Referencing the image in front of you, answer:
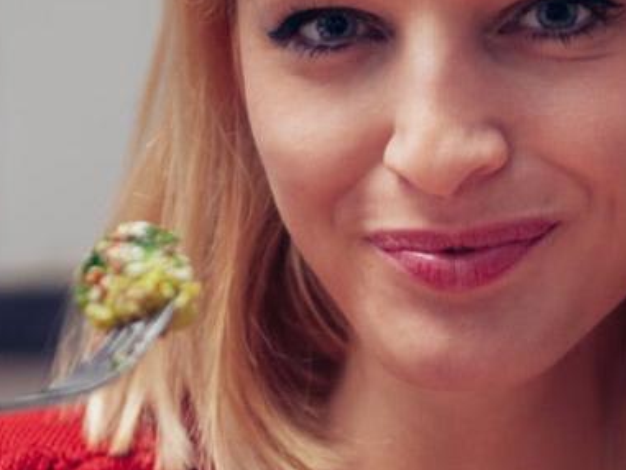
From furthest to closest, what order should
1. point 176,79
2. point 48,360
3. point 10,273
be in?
point 10,273
point 48,360
point 176,79

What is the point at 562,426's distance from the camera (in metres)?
1.18

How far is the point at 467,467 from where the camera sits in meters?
1.15

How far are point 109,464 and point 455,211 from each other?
1.12 feet

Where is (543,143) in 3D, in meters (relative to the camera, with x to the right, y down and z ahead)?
(0.10, -0.04, 0.94)

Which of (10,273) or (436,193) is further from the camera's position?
(10,273)

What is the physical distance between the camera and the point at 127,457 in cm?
119

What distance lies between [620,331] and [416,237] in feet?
1.04

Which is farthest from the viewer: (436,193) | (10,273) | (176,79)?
(10,273)

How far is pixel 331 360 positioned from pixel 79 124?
2941 millimetres

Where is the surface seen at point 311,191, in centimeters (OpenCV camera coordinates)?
(0, -2, 97)

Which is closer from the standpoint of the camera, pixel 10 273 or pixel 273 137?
pixel 273 137

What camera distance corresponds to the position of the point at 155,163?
46.8 inches

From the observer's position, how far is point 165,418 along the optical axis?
1.18m

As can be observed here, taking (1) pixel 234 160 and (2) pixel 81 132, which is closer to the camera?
(1) pixel 234 160

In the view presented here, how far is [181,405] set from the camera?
3.93 feet

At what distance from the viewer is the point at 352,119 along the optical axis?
3.10ft

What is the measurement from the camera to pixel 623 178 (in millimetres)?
964

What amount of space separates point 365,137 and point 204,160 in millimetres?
220

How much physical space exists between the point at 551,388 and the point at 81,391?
0.44m

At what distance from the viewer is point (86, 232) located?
4.18 metres

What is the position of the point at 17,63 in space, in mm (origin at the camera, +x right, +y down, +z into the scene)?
(-561, -325, 4116)

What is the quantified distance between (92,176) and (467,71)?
3.23m
